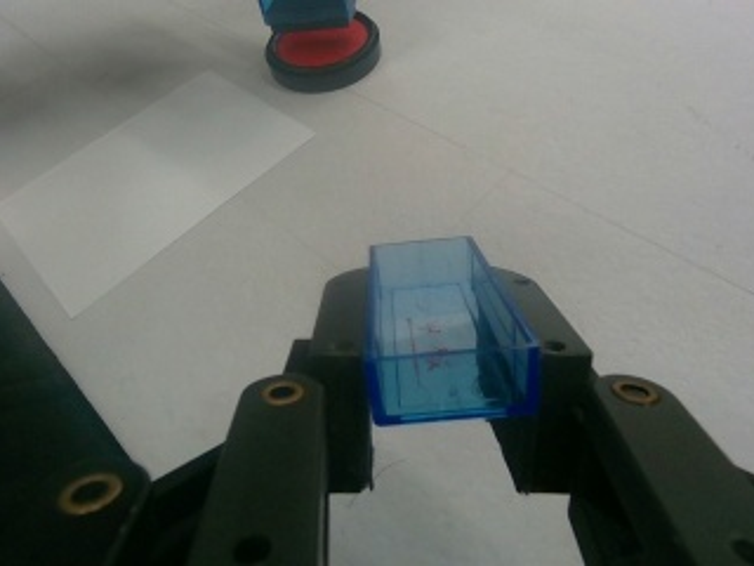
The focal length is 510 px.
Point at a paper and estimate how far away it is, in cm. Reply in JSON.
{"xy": [154, 182], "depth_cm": 27.0}
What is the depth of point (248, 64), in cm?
32.0
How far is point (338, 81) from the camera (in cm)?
29.0
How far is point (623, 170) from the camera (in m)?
0.234
